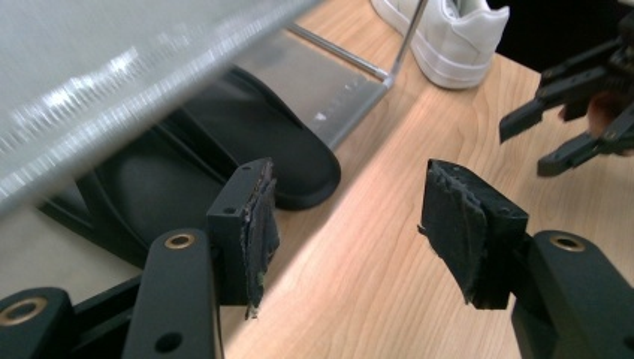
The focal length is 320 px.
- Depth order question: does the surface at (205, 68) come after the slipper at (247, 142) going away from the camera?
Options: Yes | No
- No
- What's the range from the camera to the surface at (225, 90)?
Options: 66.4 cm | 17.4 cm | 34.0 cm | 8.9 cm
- 34.0 cm
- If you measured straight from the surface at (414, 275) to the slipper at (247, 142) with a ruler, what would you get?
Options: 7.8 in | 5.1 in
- 7.8 in
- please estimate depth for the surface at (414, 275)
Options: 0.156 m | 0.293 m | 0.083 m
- 0.293 m
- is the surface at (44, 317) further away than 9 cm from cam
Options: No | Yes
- No
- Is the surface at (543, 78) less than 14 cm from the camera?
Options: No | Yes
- No
